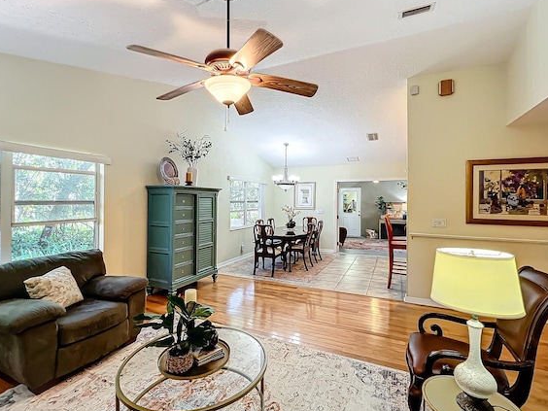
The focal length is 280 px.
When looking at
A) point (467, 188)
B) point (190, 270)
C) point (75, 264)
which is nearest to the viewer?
point (75, 264)

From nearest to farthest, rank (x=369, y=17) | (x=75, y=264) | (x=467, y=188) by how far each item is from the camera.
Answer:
(x=369, y=17), (x=75, y=264), (x=467, y=188)

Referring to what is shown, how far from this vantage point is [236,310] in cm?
361

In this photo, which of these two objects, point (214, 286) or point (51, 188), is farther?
point (214, 286)

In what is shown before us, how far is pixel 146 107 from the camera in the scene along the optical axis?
405cm

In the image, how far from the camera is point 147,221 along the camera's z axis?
4.18 m

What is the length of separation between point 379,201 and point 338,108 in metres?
7.02

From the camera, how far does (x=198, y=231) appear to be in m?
4.48

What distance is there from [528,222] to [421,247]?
120 cm

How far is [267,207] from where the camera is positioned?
798 centimetres

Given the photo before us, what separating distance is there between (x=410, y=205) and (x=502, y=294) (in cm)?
285

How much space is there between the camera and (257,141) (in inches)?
255

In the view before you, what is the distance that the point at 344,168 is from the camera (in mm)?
7444

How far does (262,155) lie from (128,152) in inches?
155

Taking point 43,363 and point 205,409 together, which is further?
point 43,363

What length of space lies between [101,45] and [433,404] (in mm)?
3643

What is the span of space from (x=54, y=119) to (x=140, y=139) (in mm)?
1113

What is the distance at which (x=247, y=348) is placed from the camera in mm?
1958

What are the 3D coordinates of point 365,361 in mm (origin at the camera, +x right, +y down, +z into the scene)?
(811, 1384, 2473)

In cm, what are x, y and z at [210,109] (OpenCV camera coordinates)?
(-117, -177, 509)

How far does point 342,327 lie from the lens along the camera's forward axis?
10.3 feet

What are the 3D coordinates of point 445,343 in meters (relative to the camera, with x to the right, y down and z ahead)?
(1.18, 0.95, 1.92)

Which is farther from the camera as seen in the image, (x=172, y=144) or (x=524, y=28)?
(x=172, y=144)
